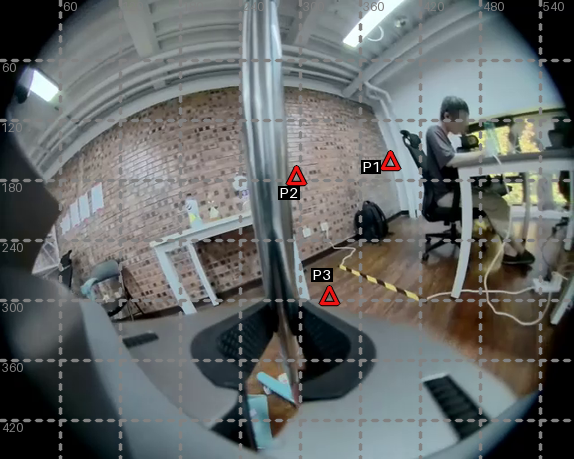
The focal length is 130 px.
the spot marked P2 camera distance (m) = 1.47
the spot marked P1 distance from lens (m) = 2.17
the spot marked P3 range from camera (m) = 0.95
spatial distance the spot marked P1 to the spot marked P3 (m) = 2.88
